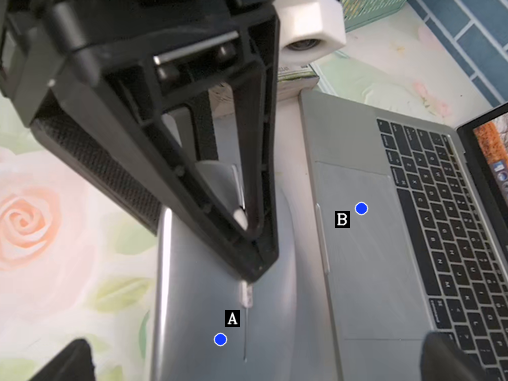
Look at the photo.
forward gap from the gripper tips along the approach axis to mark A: 12 mm
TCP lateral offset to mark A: 9 mm left
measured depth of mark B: 309 mm
